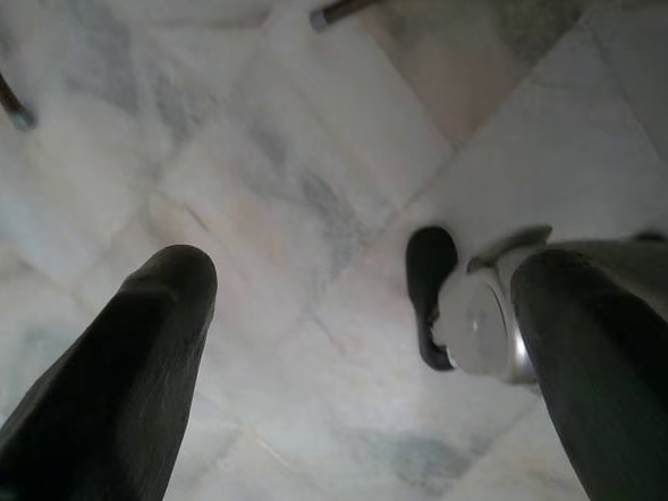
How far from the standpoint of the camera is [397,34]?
1.964 feet

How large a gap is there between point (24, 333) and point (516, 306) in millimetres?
753

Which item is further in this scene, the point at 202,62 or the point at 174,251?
the point at 202,62

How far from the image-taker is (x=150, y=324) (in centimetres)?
7.1

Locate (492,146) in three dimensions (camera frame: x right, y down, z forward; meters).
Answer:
(0.208, -0.136, 0.603)

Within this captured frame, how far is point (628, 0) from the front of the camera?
0.588 meters

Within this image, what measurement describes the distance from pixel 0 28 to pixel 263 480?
2.391 feet

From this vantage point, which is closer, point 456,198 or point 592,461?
point 592,461

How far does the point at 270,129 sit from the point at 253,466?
47.4 centimetres

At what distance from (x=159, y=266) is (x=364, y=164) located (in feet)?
1.787

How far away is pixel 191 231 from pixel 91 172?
16.3 cm

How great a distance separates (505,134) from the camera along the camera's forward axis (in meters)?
0.601

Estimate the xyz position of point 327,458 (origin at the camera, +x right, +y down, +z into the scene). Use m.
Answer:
(-0.010, 0.293, 0.651)

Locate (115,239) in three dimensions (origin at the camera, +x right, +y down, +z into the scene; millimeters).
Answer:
(-307, -15, 644)

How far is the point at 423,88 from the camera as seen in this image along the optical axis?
60.2cm

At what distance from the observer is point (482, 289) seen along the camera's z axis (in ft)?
0.913

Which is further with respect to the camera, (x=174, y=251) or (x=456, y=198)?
(x=456, y=198)

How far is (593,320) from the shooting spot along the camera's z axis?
7.4 cm

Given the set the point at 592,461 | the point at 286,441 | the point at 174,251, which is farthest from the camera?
the point at 286,441

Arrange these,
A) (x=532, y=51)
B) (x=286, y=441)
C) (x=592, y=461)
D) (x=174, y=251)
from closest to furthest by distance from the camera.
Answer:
(x=592, y=461) → (x=174, y=251) → (x=532, y=51) → (x=286, y=441)

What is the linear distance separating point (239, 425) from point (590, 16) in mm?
723

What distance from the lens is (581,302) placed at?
79 millimetres

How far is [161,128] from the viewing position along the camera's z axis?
628 millimetres
